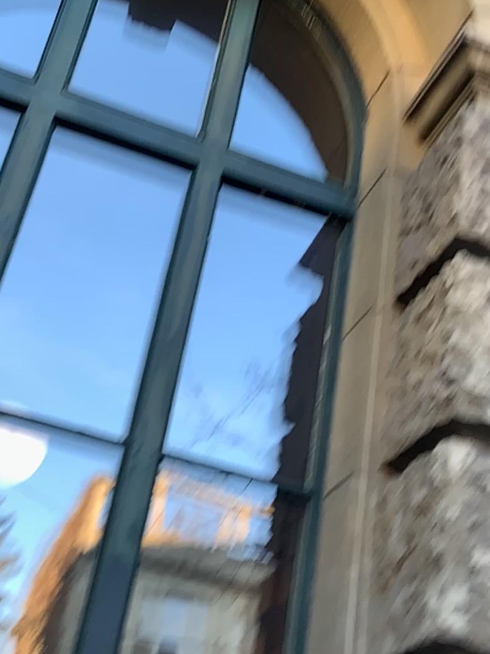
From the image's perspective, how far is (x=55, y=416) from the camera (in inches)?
106

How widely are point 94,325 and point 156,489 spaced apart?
0.51 metres

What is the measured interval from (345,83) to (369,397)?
1.32 meters

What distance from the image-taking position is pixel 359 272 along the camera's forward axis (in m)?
3.10

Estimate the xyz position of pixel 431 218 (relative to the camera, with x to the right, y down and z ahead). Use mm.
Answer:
(511, -296, 2787)

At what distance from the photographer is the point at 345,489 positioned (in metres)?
2.64

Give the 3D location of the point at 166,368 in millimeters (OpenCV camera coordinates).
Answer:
(-216, 114, 2845)

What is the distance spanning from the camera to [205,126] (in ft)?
10.9

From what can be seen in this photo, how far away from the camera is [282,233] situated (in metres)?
3.35

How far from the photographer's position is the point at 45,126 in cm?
308

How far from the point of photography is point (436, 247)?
8.91 ft

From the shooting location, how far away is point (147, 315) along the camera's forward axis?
3.00 metres

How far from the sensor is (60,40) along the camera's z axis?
3.30m

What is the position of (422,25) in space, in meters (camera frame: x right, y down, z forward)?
(0.58, -0.99, 3.33)
